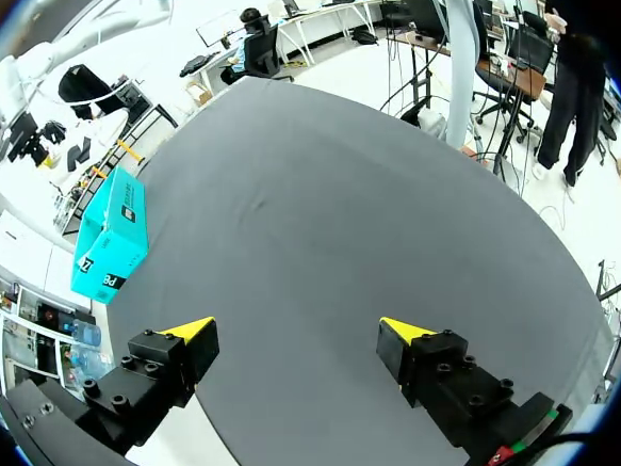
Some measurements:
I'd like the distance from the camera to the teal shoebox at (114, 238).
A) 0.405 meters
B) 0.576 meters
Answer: A
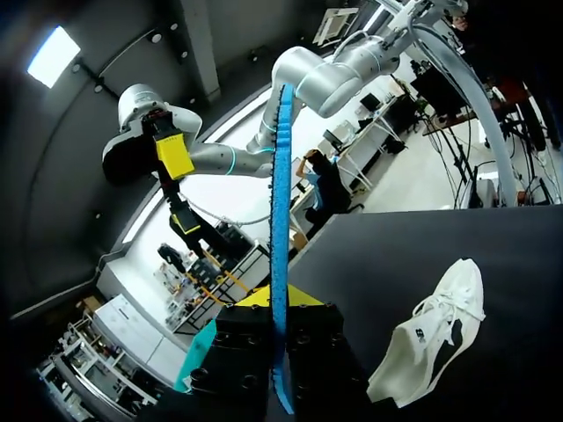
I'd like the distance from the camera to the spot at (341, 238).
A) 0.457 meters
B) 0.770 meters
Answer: B
